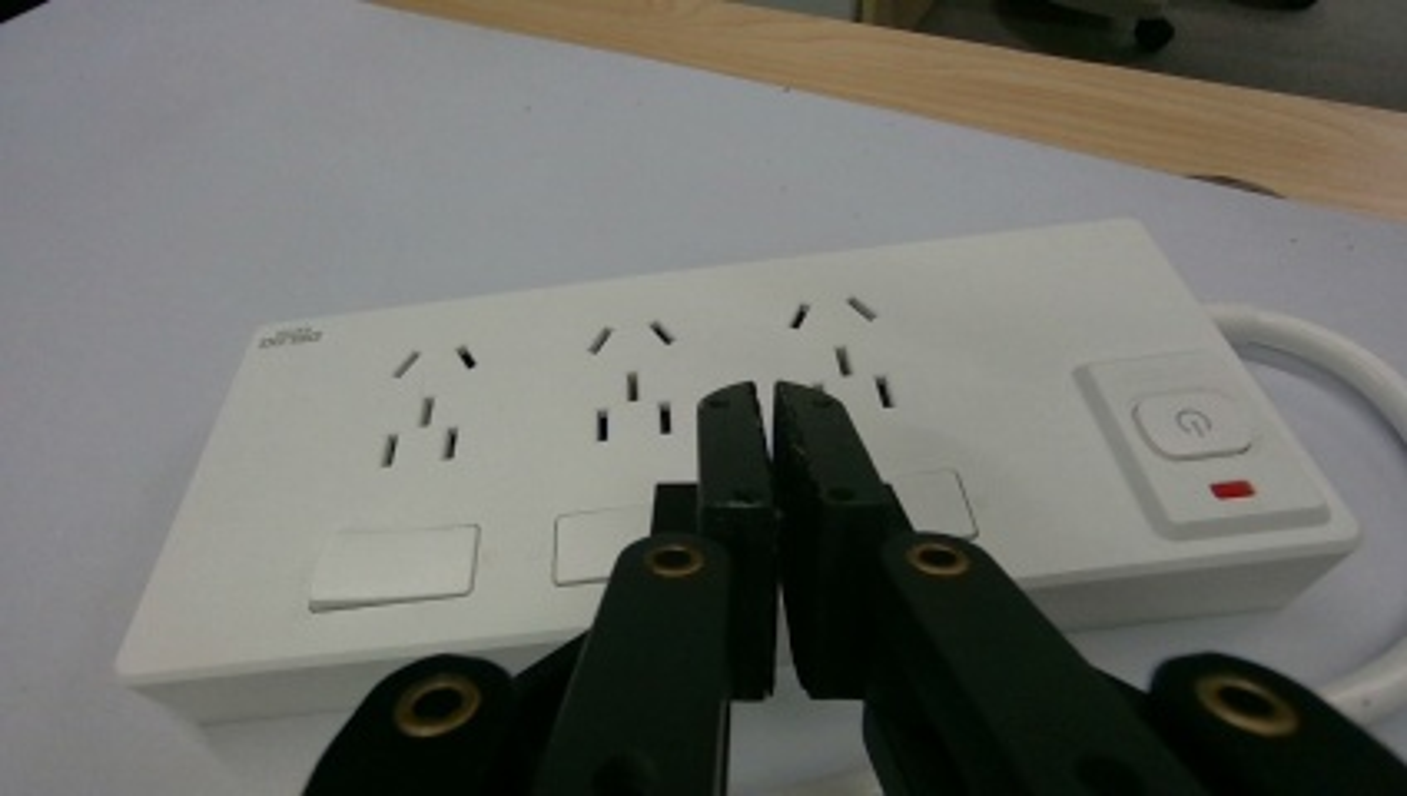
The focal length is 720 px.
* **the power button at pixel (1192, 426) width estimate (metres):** 0.02
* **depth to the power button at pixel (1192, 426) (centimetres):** 13
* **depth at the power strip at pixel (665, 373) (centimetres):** 15
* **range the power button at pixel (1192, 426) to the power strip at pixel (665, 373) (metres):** 0.10
